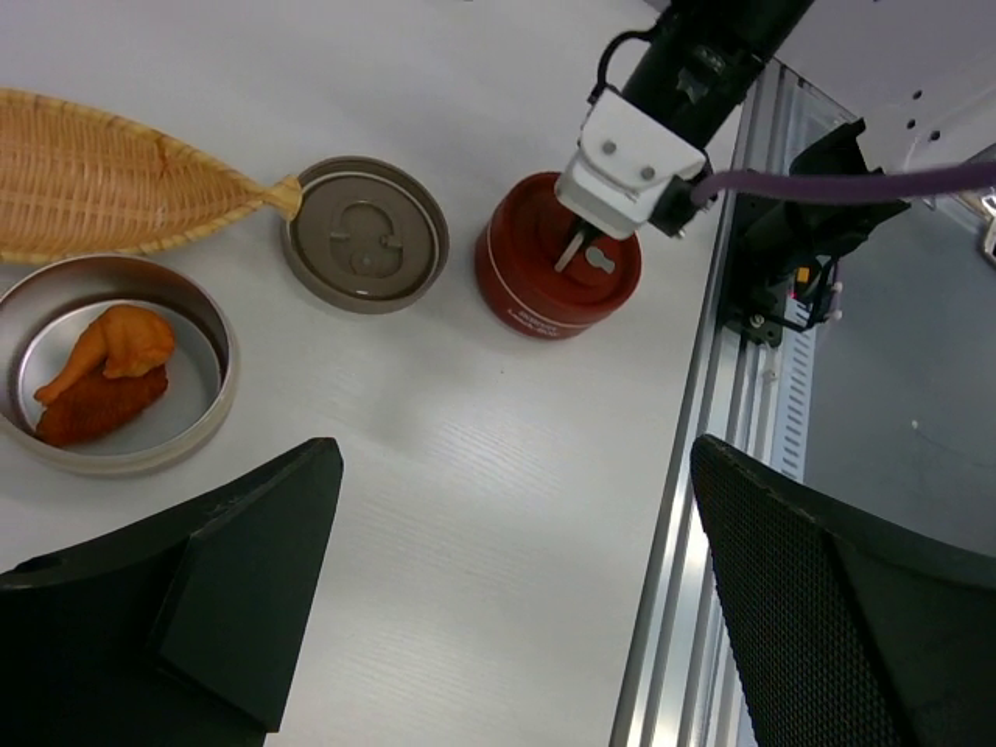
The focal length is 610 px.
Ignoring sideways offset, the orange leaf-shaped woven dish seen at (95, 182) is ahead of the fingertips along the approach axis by nine inches.
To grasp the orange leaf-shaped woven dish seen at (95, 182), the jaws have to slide left.
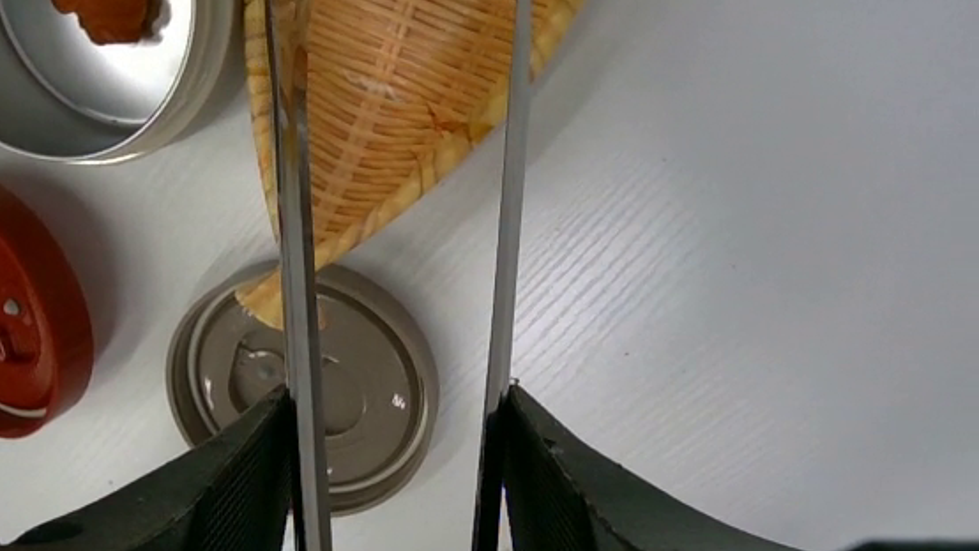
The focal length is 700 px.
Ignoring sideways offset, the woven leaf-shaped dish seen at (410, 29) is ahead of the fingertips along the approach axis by six inches.
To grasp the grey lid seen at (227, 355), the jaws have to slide left.
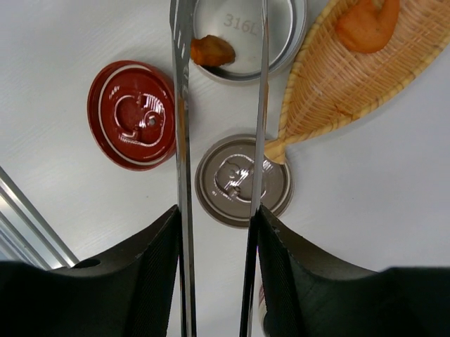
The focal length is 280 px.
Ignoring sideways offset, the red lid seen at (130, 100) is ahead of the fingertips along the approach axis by seven inches.
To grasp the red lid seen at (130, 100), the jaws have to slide left.
